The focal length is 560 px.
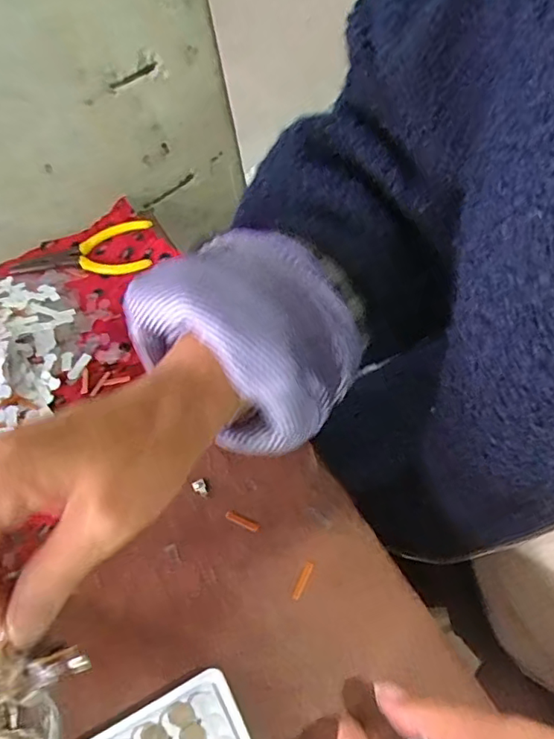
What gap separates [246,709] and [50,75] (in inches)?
17.77

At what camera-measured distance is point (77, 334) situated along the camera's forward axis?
0.44 m

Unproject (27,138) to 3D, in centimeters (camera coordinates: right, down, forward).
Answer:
(-19.3, -17.5, 45.9)

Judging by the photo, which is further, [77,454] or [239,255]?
[239,255]

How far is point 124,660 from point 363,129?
12.45 inches

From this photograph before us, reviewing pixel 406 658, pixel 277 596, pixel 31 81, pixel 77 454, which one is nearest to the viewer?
pixel 77 454

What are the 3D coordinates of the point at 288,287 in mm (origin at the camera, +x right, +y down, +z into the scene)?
(5, -37, 273)

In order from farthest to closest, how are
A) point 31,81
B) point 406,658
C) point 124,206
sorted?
point 124,206 → point 31,81 → point 406,658

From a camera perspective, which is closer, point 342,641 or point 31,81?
point 342,641

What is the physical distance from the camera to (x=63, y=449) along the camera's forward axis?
0.22 metres

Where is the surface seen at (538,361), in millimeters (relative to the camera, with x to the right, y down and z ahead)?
(108, -2, 233)

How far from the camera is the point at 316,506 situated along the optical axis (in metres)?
0.34

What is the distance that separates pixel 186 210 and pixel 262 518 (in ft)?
1.17

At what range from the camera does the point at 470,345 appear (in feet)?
0.83

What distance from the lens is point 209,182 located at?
57.5 centimetres

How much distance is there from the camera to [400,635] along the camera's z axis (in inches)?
11.20

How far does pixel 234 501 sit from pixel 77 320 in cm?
20.5

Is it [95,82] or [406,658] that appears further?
[95,82]

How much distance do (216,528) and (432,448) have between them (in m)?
0.14

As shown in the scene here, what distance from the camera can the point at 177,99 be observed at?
1.674ft

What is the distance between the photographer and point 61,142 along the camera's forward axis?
47.2cm

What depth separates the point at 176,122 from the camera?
51.8 centimetres

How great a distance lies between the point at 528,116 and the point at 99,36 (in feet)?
1.16
